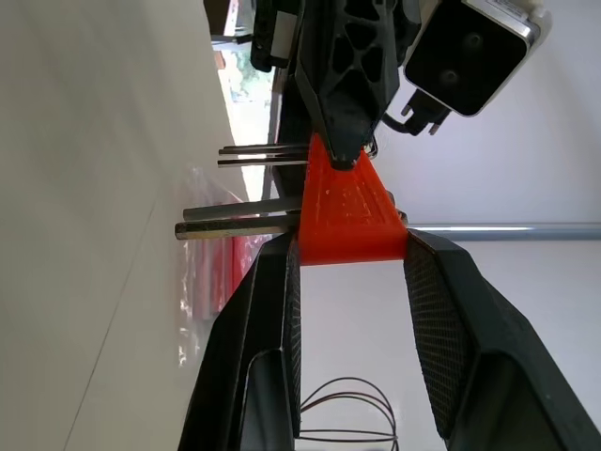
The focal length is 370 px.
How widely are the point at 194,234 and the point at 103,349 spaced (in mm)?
213

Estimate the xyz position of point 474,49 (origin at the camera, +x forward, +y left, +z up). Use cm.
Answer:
(14.8, -7.1, 7.1)

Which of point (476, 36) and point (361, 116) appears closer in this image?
point (361, 116)

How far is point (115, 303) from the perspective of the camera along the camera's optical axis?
0.288 meters

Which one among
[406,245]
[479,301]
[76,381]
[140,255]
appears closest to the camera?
[479,301]

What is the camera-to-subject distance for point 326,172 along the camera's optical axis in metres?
0.108

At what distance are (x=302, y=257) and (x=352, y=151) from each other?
3.2 cm

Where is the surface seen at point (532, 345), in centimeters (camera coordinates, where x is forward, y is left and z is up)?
(5.9, -3.8, -1.9)

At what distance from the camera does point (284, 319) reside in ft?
0.210

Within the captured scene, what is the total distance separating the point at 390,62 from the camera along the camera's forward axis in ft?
0.295

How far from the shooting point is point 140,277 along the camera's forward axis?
1.068 ft

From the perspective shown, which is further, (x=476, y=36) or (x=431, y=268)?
(x=476, y=36)

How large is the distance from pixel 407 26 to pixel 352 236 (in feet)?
0.313

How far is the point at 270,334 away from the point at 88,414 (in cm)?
25.5

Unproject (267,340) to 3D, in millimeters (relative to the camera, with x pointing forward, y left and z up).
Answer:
(61, 5, -19)

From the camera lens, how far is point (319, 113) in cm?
9.5

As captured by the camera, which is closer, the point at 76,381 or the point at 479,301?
the point at 479,301

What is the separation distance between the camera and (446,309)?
6.8 centimetres

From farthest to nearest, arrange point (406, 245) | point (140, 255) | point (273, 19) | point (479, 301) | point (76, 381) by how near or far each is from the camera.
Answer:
point (140, 255)
point (76, 381)
point (273, 19)
point (406, 245)
point (479, 301)

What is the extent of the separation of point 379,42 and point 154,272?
0.316m

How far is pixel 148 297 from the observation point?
337 millimetres

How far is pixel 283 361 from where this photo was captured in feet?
0.199
